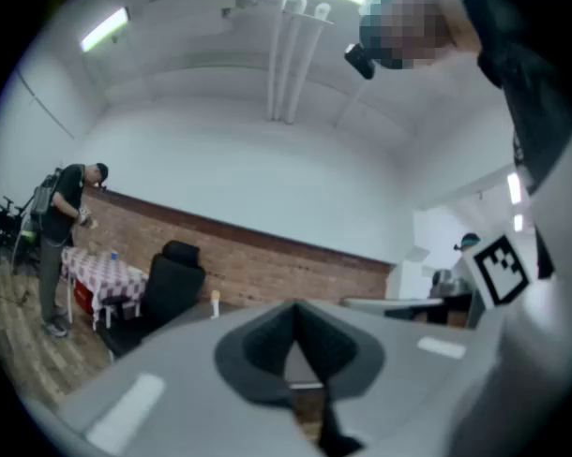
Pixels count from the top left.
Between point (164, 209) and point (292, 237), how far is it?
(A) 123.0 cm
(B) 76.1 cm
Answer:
(A)
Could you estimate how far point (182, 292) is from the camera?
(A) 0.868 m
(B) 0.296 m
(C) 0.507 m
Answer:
(A)
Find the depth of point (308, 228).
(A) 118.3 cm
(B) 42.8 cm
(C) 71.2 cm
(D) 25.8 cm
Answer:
(A)
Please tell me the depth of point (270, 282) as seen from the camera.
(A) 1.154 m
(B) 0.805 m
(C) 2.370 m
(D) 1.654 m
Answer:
(A)
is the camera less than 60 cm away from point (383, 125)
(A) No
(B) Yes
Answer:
(A)
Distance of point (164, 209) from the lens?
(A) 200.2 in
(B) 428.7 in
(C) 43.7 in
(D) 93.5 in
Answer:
(C)
